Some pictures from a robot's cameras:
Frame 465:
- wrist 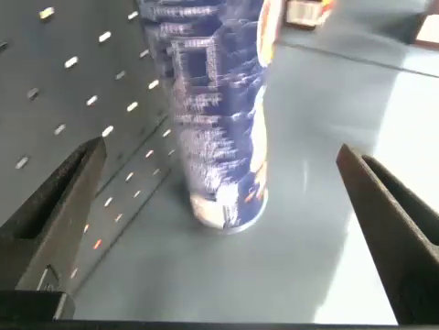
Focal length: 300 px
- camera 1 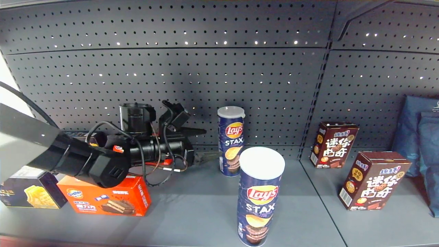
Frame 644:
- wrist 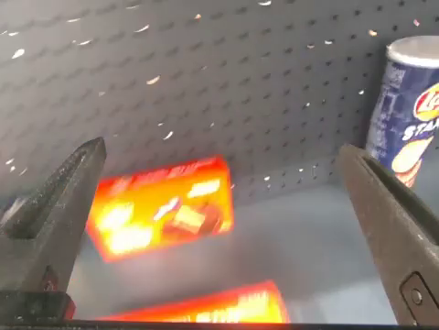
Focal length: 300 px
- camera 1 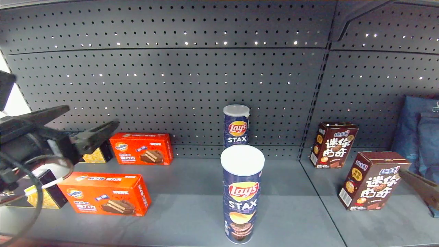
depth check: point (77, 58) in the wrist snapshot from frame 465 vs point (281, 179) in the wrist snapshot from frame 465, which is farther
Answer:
point (281, 179) in the wrist snapshot from frame 465
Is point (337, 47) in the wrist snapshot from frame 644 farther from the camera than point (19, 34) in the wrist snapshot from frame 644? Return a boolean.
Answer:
true
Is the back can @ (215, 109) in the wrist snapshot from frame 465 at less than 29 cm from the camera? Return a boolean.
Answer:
true
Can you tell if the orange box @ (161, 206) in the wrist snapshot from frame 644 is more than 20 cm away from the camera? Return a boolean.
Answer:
true
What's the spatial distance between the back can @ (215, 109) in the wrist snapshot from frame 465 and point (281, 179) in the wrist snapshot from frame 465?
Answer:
13.3 cm
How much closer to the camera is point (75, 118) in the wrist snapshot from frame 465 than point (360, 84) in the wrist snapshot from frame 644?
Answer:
22.8 cm
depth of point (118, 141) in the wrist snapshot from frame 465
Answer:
19.7 cm
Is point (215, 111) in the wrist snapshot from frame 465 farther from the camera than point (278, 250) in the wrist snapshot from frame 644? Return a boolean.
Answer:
false
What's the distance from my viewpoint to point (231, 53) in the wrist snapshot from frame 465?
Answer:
14.0 cm
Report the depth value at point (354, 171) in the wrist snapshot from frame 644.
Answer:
10.6 cm
